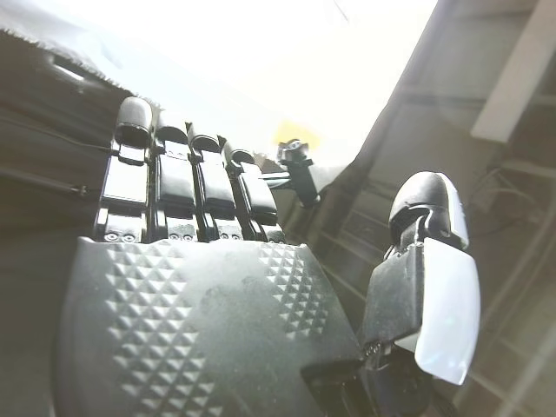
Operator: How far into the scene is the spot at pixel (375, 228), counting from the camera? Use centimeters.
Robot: The distance from the camera to the spot at pixel (375, 228) is 160.5 cm.
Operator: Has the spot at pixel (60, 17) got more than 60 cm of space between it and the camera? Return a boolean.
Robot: false
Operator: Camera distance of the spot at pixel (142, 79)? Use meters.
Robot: The distance from the camera to the spot at pixel (142, 79) is 0.406 m.
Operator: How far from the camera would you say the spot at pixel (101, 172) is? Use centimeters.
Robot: The spot at pixel (101, 172) lies at roughly 62.2 cm from the camera.
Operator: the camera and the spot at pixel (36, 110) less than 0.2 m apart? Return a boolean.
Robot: false
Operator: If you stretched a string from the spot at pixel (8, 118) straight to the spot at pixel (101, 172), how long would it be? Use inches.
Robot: The spot at pixel (101, 172) lies at a distance from the spot at pixel (8, 118) of about 7.0 in.
